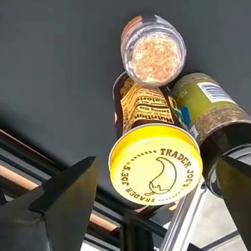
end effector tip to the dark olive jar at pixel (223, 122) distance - 5.4 cm
